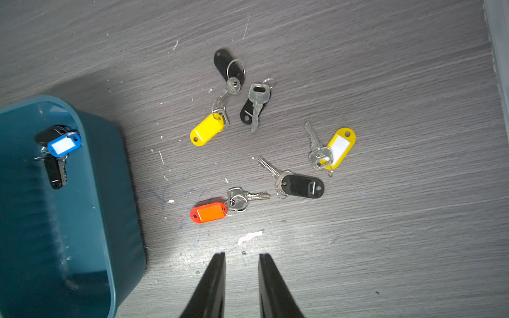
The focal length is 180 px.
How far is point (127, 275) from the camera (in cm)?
20.2
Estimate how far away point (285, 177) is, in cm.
21.4
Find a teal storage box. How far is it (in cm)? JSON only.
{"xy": [73, 254], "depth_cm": 26.1}
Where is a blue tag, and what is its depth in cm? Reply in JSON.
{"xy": [67, 142], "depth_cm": 23.9}
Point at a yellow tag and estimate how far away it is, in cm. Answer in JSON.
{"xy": [211, 125], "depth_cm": 22.0}
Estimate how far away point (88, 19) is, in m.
0.254
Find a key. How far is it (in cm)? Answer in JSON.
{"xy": [320, 155], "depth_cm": 20.7}
